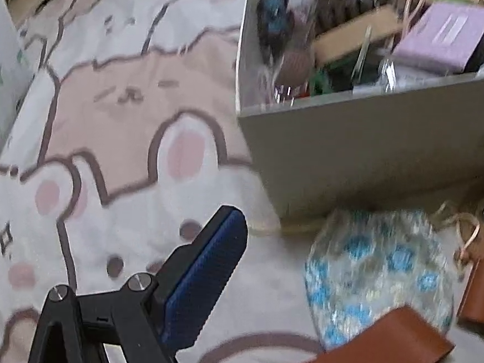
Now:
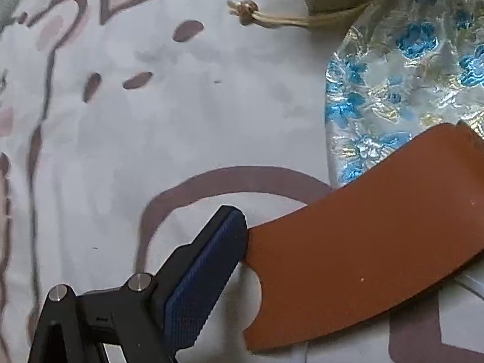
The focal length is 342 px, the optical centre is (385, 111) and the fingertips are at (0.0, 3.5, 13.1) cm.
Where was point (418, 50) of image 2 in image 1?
[359, 253]
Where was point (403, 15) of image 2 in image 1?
[347, 231]
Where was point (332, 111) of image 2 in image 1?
[312, 297]
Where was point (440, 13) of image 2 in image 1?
[371, 229]
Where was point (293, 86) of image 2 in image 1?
[280, 278]
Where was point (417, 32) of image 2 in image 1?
[357, 242]
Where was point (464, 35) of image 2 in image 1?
[387, 240]
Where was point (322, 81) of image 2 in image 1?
[300, 276]
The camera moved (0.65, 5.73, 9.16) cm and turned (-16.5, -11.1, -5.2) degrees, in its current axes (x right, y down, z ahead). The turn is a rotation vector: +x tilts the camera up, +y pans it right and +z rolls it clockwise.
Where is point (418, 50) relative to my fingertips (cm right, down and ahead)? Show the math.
Same point in image 1: (359, 253)
Lens distortion: too large to triangulate
Depth by eye ≈ 14.7 cm
Right of the camera = (x - centre x) × depth / focal length = (418 - 385) × 14.7 / 342 = 1.4 cm
Down from the camera = (y - centre y) × depth / focal length = (50 - 111) × 14.7 / 342 = -2.6 cm
Offset = (right, down, depth) - fingertips = (1.4, -2.6, 14.7) - (0.0, 3.5, 13.1) = (1.4, -6.1, 1.6) cm
Would the fingertips close on that exact spot? no
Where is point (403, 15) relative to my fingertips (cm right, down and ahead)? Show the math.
Same point in image 1: (347, 231)
Lens distortion: too large to triangulate
Depth by eye ≈ 14.9 cm
Right of the camera = (x - centre x) × depth / focal length = (403 - 385) × 14.9 / 342 = 0.8 cm
Down from the camera = (y - centre y) × depth / focal length = (15 - 111) × 14.9 / 342 = -4.2 cm
Offset = (right, down, depth) - fingertips = (0.8, -4.2, 14.9) - (0.0, 3.5, 13.1) = (0.8, -7.7, 1.8) cm
Would the fingertips close on that exact spot? no
